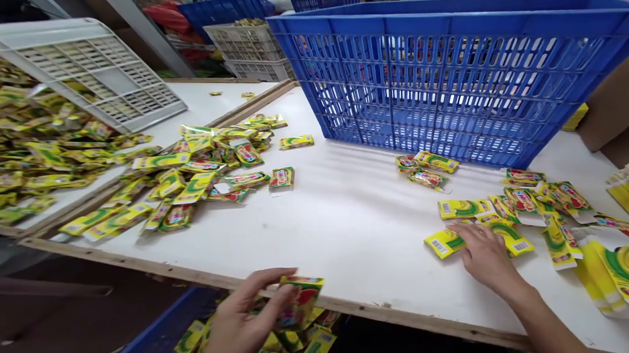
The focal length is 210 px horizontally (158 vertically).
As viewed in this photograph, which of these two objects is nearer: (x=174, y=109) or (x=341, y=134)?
(x=341, y=134)

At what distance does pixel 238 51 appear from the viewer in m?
2.092

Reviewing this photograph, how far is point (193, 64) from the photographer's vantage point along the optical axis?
3.004 meters

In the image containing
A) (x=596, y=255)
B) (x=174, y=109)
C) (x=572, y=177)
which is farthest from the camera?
(x=174, y=109)

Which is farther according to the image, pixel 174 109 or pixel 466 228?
pixel 174 109

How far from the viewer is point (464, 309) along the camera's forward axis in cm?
28.9

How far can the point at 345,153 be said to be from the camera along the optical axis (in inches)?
27.42

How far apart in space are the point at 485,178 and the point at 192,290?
93.0 cm

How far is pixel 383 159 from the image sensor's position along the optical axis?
0.625 metres

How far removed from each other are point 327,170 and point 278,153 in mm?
222

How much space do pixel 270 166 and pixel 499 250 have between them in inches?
25.97

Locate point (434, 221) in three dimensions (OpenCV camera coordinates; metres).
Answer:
(0.251, 0.131, 0.407)

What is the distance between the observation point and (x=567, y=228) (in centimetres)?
26.4

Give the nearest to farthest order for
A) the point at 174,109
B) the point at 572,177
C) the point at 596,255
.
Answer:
the point at 596,255
the point at 572,177
the point at 174,109

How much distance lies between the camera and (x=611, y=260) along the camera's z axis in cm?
20.0

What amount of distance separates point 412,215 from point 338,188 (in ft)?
0.718

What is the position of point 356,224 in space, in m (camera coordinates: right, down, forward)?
(0.089, 0.141, 0.468)

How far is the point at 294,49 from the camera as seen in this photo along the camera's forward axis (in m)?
0.534

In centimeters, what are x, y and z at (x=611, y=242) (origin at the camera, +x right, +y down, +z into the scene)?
(49.0, 15.2, 21.8)

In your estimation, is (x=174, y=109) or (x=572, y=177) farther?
(x=174, y=109)

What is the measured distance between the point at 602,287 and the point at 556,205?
20.6cm

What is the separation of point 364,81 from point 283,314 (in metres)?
0.590

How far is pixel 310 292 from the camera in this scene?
1.006 ft
